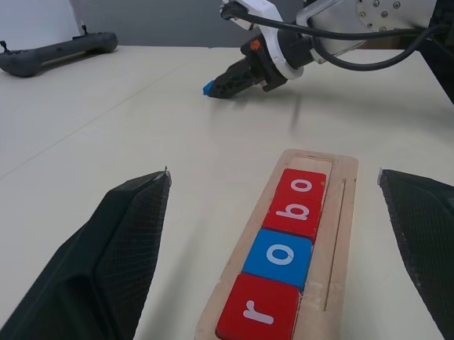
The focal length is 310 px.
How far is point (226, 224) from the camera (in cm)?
21.1
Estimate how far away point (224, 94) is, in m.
0.40
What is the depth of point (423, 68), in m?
0.47
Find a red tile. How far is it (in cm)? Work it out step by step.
Location: (260, 308)
Endpoints: (226, 304), (294, 321)
Size in pixels = √((294 - 226)² + (321 - 304)²) = 70 px
Real size ≈ 2.9 cm
Depth = focal length · real size / size in pixels = 310 · 2.9 / 70 = 12.8 cm
